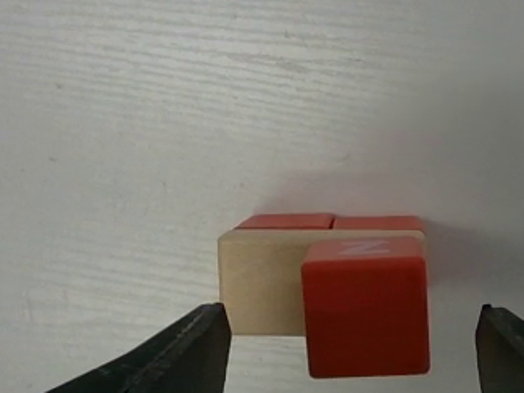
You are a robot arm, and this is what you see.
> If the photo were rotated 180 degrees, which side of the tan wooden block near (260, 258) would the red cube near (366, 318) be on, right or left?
Left
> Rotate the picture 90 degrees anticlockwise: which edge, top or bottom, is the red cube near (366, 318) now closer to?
Top
